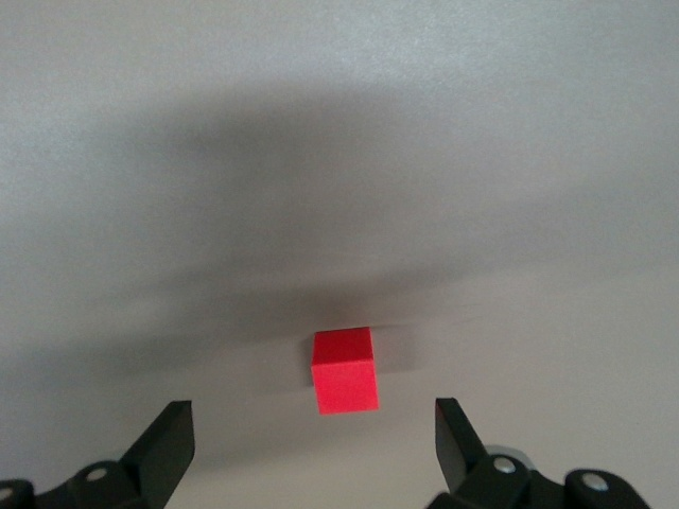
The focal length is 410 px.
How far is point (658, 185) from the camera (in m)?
0.223
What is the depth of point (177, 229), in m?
0.232
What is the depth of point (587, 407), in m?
0.283
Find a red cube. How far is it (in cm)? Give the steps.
Position in the image: (343, 363)
Edges: (339, 330), (347, 412)
Apparent size = √((347 − 339)² + (412 − 330)²) = 82 px
Physical size ≈ 4.8 cm
Depth = focal length × physical size / apparent size = 410 × 4.8 / 82 = 24.0 cm
